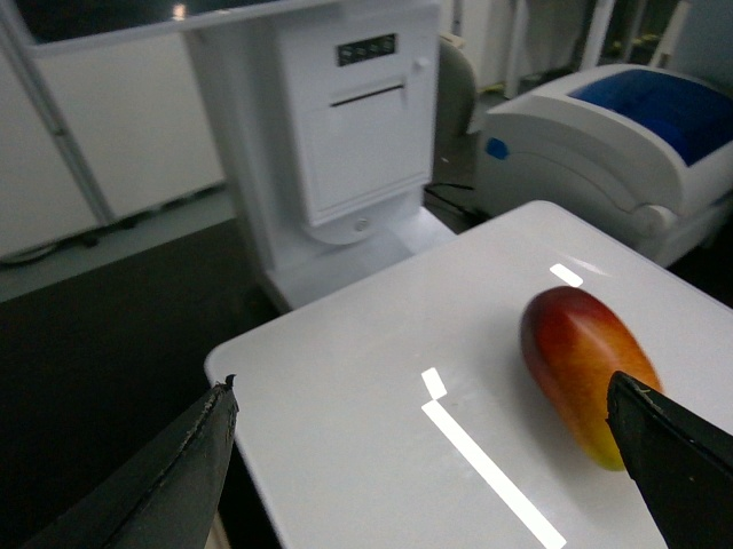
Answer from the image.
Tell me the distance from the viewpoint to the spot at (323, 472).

The depth is 10.5 in.

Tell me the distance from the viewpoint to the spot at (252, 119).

The depth is 13.2 in.

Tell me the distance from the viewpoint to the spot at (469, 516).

The depth is 9.7 in.

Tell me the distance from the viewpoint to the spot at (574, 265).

The depth is 15.4 in.

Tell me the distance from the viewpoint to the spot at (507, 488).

The depth is 10.1 in.

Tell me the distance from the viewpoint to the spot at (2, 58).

The depth is 55.3 in.

